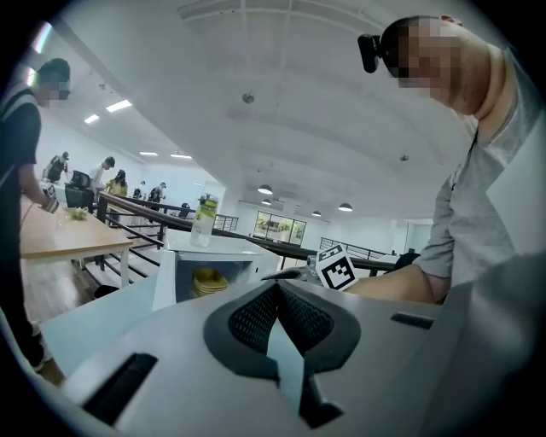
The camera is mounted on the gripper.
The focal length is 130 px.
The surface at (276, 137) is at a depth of 129.8 inches.
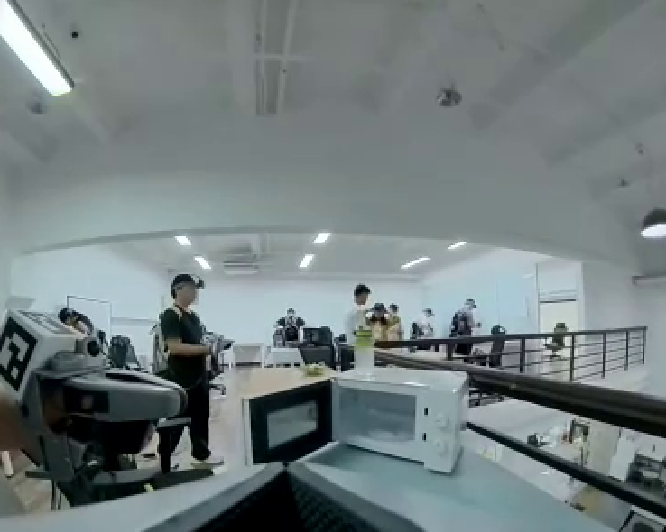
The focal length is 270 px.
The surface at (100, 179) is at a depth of 84.9 inches.
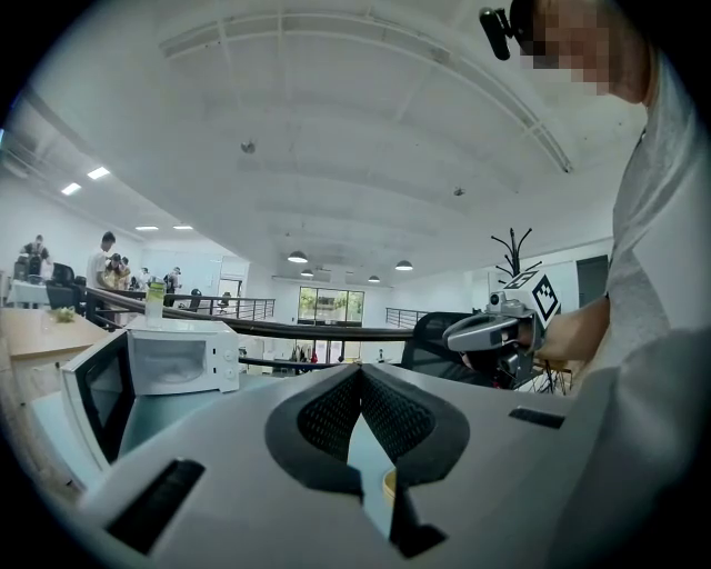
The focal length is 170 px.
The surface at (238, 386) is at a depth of 21.2 inches.
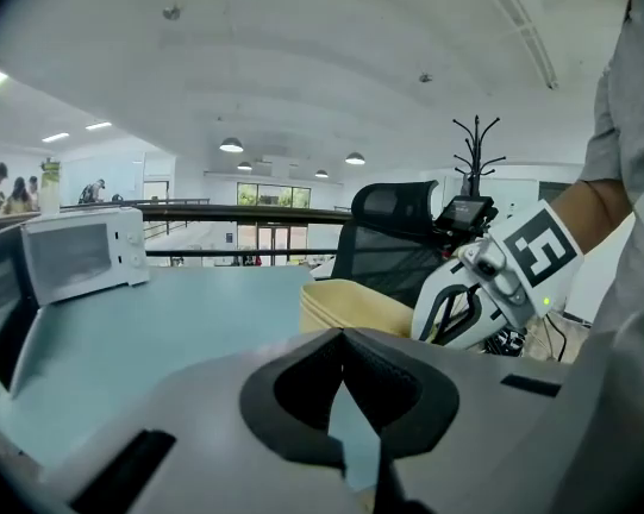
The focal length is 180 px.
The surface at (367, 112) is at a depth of 134.1 inches.
